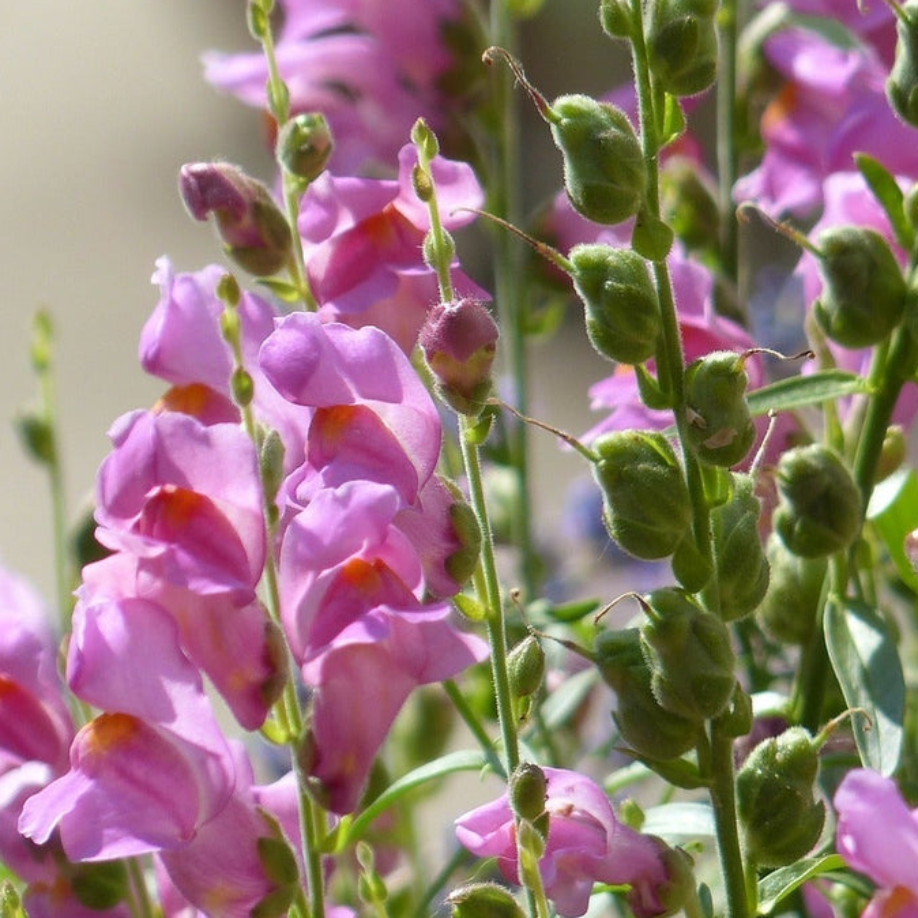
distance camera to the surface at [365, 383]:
0.357 meters
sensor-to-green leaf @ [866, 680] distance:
0.378 meters
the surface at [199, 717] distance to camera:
0.371 meters
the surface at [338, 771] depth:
0.374 meters
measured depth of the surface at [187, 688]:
0.368 meters
